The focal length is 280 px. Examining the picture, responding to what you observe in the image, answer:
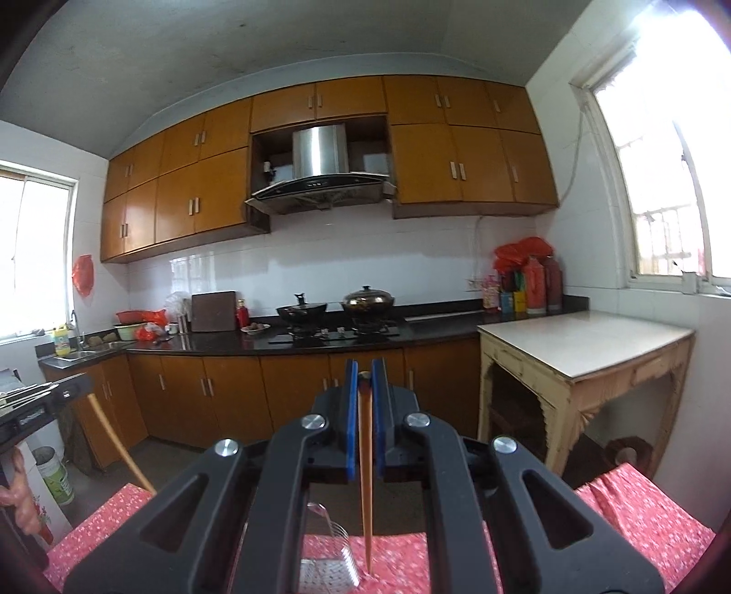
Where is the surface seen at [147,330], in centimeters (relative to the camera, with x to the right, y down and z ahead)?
(-171.6, 25.5, 172.7)

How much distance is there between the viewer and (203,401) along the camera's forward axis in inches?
55.94

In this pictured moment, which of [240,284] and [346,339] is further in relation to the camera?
[240,284]

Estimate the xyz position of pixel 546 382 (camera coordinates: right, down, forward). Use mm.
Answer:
(528, 245, 667)

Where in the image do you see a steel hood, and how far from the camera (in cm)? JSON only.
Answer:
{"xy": [320, 156], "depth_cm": 155.1}

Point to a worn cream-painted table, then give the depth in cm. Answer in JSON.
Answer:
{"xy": [580, 347], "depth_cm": 71.2}

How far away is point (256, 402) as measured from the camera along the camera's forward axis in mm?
1408

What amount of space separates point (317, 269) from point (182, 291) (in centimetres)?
118.6

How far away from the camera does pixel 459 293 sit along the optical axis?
6.236 ft

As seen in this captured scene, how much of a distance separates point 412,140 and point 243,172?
1.060 metres

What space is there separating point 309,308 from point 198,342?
835 mm

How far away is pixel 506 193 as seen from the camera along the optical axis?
1485mm

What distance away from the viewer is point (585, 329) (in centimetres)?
90.7

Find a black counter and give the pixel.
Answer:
[434, 327]

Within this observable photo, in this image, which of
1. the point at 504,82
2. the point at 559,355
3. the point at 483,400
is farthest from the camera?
the point at 504,82

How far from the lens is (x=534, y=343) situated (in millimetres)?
869

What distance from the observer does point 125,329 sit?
5.437 feet

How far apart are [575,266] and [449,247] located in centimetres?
90.0

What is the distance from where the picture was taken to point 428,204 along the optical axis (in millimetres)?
1549

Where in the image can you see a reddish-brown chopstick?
(366, 480)

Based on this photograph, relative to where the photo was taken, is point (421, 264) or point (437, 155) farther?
point (421, 264)
